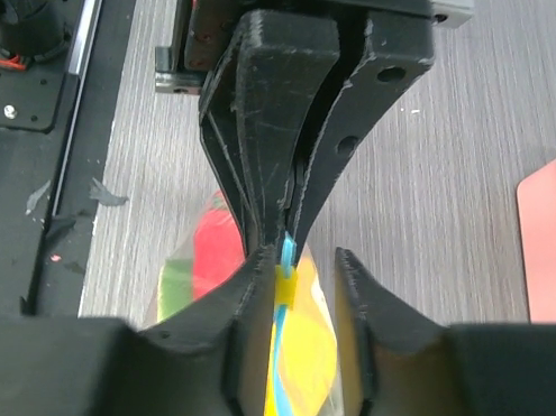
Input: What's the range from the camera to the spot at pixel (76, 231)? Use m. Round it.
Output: 0.42
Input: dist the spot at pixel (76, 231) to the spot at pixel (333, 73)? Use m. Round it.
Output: 0.37
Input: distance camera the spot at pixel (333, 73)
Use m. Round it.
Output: 0.12
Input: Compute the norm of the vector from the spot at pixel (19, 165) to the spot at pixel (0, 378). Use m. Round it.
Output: 0.45
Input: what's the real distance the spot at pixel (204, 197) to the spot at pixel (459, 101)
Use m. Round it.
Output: 0.34
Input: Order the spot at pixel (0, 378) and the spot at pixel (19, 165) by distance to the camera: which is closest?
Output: spot at pixel (0, 378)
